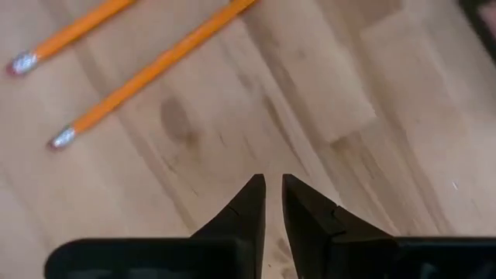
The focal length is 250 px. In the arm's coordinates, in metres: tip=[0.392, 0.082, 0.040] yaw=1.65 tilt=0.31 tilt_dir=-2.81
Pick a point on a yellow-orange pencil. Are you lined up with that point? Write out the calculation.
Yellow-orange pencil: pixel (28, 59)
Where the gripper would land: (276, 165)
Error right in the image ≈ -0.147 m
Error up in the image ≈ 0.064 m
Image right, in the arm's axes = (cos(yaw), sin(yaw)) = (cos(1.65), sin(1.65)) = (-0.079, 0.997)
Image up, in the arm's axes = (-sin(yaw), cos(yaw)) = (-0.997, -0.079)
Move = error right × image right + error up × image up = -0.147 × (-0.079, 0.997) + 0.064 × (-0.997, -0.079) = (-0.052, -0.152) m
New position = tip + move = (0.392, 0.082) + (-0.052, -0.152) = (0.340, -0.070) m
Length of the move = √((-0.052)² + (-0.152)²) = 0.161 m
Lined up (within 0.02 m)? 0.161 ≥ 0.02, so no
